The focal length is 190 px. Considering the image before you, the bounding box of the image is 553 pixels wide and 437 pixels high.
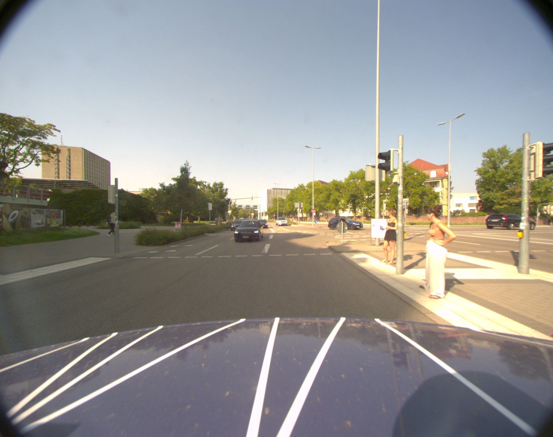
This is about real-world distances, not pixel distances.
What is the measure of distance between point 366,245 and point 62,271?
40.2 ft

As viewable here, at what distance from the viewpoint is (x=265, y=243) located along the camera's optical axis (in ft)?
40.9

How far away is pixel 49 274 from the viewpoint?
6.16 m

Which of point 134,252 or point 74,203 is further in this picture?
point 74,203

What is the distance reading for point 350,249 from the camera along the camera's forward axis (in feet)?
29.1

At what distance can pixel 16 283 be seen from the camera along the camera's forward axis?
5399mm

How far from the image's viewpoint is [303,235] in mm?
17953

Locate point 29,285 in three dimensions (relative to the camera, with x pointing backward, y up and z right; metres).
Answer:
(-5.25, -1.76, -6.71)

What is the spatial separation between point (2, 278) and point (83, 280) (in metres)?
2.32

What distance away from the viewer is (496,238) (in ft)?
40.5

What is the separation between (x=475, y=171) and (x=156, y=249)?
8783 cm

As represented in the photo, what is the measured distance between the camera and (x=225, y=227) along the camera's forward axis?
28.4 m

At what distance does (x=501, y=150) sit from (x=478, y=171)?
7.45 meters

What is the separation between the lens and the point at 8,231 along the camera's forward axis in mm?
12602

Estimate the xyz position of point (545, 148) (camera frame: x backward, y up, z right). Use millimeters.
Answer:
(-4461, 1652, 6159)

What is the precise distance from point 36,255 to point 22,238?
5012mm

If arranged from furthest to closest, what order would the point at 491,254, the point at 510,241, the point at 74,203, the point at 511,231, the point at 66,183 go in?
1. the point at 66,183
2. the point at 74,203
3. the point at 511,231
4. the point at 510,241
5. the point at 491,254

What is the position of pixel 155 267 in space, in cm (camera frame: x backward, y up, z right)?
(-704, -168, -444)

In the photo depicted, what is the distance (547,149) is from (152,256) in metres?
13.2

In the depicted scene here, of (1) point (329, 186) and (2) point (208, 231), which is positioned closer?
(2) point (208, 231)

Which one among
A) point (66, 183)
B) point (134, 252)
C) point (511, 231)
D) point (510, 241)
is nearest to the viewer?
point (134, 252)

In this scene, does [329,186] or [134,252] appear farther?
[329,186]

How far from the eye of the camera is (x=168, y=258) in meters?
8.50
